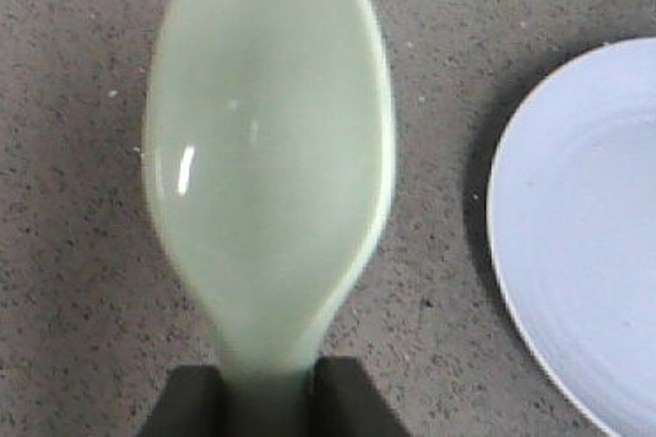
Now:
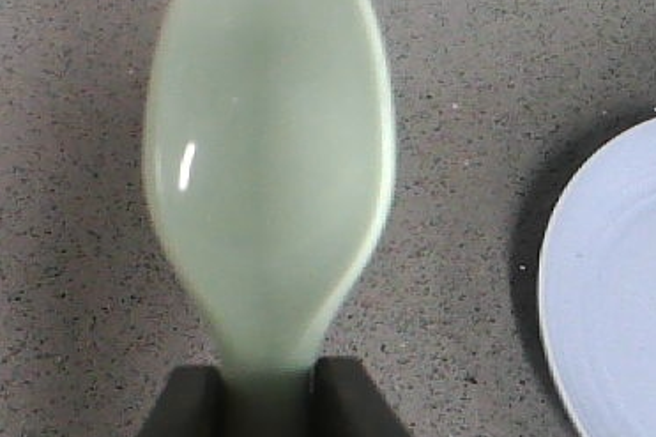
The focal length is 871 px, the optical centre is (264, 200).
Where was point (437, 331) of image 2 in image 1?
[394, 258]
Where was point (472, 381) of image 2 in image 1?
[428, 304]
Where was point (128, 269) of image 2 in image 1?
[92, 204]
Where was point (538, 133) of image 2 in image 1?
[490, 69]
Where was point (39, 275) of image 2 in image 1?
[5, 210]
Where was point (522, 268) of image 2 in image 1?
[475, 196]
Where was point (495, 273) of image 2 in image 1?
[450, 202]
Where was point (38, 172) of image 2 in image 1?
[2, 113]
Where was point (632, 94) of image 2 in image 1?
[581, 31]
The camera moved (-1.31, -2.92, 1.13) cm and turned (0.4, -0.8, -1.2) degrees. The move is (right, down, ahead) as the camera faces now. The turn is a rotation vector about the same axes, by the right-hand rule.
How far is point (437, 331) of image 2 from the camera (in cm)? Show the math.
Match in image 1: (394, 258)
Lens distortion: small
Corrected for the turn = (394, 258) rotated by (-0.4, 0.8, 1.2) degrees = (405, 267)
Parallax in y = 267 - 331 = -64 px
Pixels from centre = 267 - 200 = 67 px
Depth = (focal length × move down - pixels from centre × move ahead) / parallax = (871 × (-2.92) - 67 × 1.13) / (-64) = (-2543.32 - 75.71) / (-64) = -2619.03 / (-64) = 40.9 cm
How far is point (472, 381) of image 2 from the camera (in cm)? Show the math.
Match in image 1: (428, 304)
Lens distortion: small
Corrected for the turn = (428, 304) rotated by (-0.4, 0.8, 1.2) degrees = (438, 314)
Parallax in y = 314 - 381 = -67 px
Pixels from centre = 314 - 200 = 114 px
Depth = (focal length × move down - pixels from centre × move ahead) / parallax = (871 × (-2.92) - 114 × 1.13) / (-67) = (-2543.32 - 128.82) / (-67) = -2672.14 / (-67) = 39.9 cm
